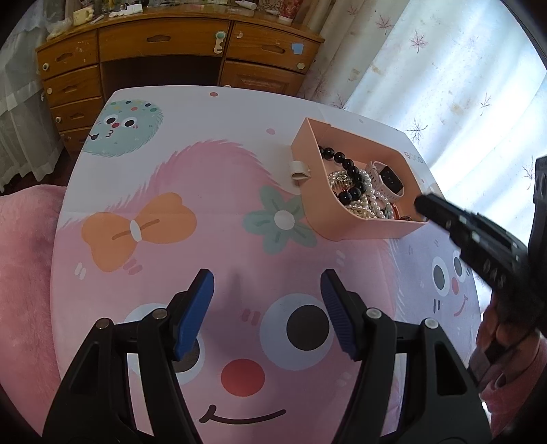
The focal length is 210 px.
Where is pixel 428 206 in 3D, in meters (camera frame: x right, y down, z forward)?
(0.132, -0.007, 0.137)

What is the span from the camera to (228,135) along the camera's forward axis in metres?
0.238

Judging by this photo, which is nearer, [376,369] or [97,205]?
[376,369]

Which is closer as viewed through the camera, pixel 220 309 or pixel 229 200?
pixel 220 309

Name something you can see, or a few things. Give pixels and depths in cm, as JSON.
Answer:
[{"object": "small white clip", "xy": [299, 170], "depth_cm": 19.9}, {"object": "table", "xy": [205, 136], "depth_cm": 22.7}]

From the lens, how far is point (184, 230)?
0.168 metres

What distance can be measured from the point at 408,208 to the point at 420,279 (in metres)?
0.105

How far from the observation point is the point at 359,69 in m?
0.455

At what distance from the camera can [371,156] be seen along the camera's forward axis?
10.91 inches

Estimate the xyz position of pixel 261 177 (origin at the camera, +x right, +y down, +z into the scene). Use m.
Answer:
(-0.008, -0.039, 0.220)

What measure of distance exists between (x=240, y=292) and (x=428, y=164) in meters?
0.523

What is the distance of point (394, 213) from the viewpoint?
0.837ft

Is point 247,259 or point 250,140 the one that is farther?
point 250,140

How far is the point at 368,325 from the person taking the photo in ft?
0.222

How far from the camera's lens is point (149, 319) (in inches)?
2.64

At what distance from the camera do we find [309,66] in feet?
2.203

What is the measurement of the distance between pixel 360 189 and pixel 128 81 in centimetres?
87.6

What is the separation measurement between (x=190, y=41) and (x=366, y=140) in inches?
26.55
